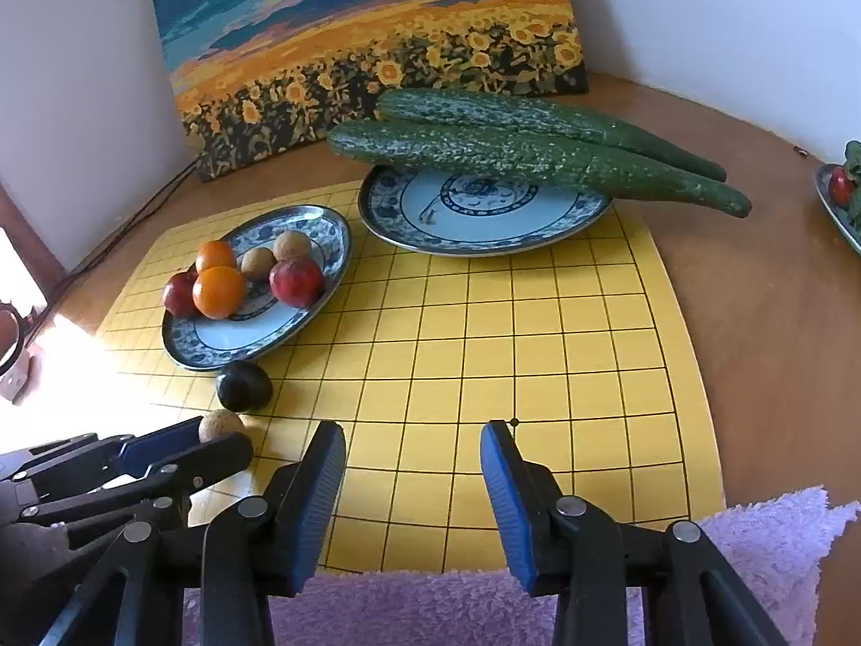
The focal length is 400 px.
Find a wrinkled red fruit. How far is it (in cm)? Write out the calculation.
Position in the image: (297, 280)
Edge pixels: (292, 258), (301, 308)
Apparent span = sqrt((301 - 292)^2 + (308 - 258)^2) = 51 px
Physical span: about 2.8 cm
Distance = focal length * physical span / apparent span = 400 * 2.8 / 51 = 22.0 cm
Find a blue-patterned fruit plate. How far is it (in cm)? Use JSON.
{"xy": [199, 345], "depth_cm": 22.9}
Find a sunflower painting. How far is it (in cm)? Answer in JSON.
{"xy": [297, 5], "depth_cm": 32.4}
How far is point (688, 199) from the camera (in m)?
0.163
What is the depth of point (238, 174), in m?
0.426
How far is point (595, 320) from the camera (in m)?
0.178
